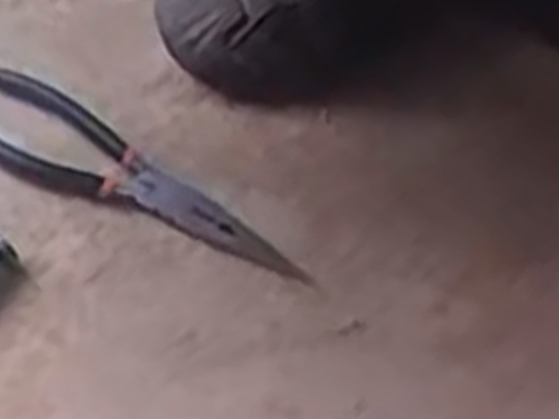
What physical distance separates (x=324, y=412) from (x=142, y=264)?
0.390 feet

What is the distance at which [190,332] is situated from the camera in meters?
0.73

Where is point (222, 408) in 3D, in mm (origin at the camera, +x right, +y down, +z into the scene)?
(-28, 98, 712)

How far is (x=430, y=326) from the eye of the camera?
0.75 metres

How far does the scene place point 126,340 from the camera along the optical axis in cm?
72.5

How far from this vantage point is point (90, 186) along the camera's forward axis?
2.460 ft

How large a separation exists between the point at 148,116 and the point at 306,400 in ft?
0.59

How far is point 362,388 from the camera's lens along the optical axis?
0.72 m

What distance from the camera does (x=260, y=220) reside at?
76.4cm

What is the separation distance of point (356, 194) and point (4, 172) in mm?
185

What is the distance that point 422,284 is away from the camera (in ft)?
2.48

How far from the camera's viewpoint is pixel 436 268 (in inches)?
29.95

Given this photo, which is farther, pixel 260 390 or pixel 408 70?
pixel 408 70

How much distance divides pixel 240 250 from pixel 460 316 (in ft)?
0.38

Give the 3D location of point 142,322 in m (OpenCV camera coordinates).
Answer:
(-0.069, 0.057, 0.730)

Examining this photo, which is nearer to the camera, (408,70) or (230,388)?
(230,388)

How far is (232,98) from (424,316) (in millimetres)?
154

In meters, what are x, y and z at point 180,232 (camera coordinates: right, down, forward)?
(-0.051, 0.012, 0.747)

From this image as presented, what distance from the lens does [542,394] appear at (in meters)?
0.74

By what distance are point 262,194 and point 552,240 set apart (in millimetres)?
151
